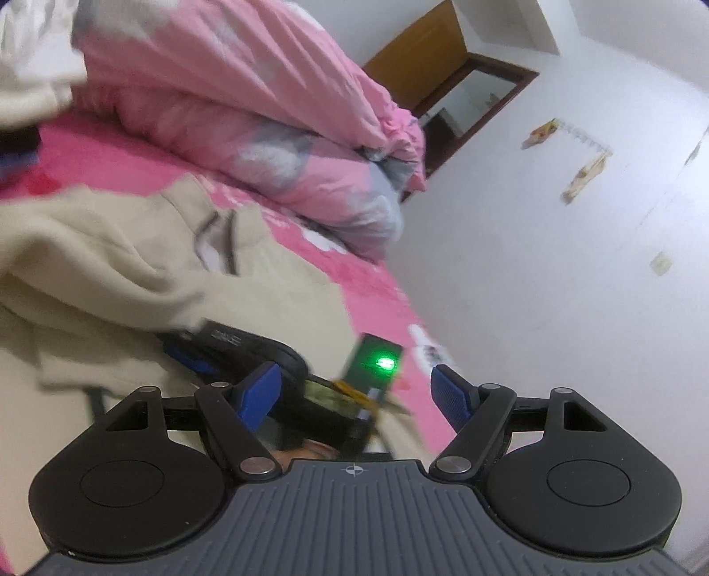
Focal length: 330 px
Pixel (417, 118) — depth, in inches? 97.8
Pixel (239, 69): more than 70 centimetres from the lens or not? no
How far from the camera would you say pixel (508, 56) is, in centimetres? 191.4
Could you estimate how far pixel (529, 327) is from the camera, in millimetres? 1303
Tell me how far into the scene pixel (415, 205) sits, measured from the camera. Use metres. 2.026
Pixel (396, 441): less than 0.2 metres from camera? no
